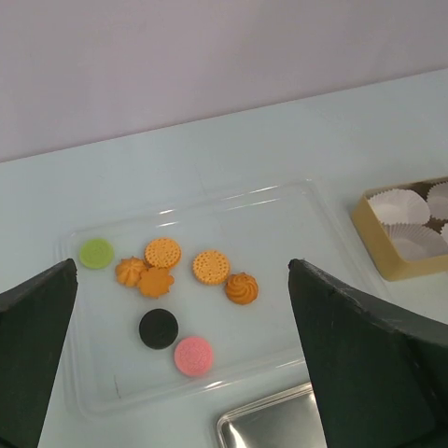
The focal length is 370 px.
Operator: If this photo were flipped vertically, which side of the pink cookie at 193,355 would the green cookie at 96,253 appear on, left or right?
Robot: left
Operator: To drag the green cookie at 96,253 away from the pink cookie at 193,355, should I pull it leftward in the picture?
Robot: yes
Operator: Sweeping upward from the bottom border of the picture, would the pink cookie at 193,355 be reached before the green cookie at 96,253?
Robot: yes
